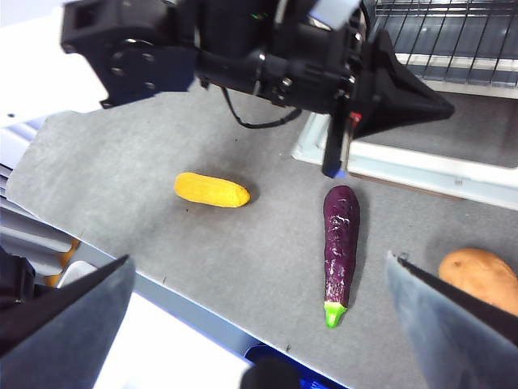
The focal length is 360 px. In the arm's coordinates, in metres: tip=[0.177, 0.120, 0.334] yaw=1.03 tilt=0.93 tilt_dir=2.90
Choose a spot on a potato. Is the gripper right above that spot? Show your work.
Potato: at (475, 271)
Where the gripper would land: (372, 353)
Gap right in the image ≈ 0.110 m
Gap up in the image ≈ 0.062 m
Image right, in the arm's axes = (cos(yaw), sin(yaw)) = (cos(1.03), sin(1.03)) = (0.515, 0.857)
Image up, in the arm's axes = (-sin(yaw), cos(yaw)) = (-0.857, 0.515)
Move = gap right × image right + gap up × image up = 0.110 × (0.515, 0.857) + 0.062 × (-0.857, 0.515) = (0.004, 0.126) m
New position = tip + move = (0.177, 0.120) + (0.004, 0.126) = (0.181, 0.246) m
Length of the move = √(0.004² + 0.126²) = 0.126 m
Lined up (within 0.02 m)? 0.126 ≥ 0.02, so no
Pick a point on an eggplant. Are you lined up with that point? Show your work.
Eggplant: at (341, 203)
Where the gripper would land: (372, 353)
Gap right in the image ≈ -0.009 m
Gap up in the image ≈ 0.164 m
Image right, in the arm's axes = (cos(yaw), sin(yaw)) = (cos(1.03), sin(1.03)) = (0.515, 0.857)
Image up, in the arm's axes = (-sin(yaw), cos(yaw)) = (-0.857, 0.515)
Move = gap right × image right + gap up × image up = -0.009 × (0.515, 0.857) + 0.164 × (-0.857, 0.515) = (-0.145, 0.077) m
New position = tip + move = (0.177, 0.120) + (-0.145, 0.077) = (0.032, 0.197) m
Length of the move = √((-0.145)² + 0.077²) = 0.164 m
Lined up (within 0.02 m)? 0.164 ≥ 0.02, so no
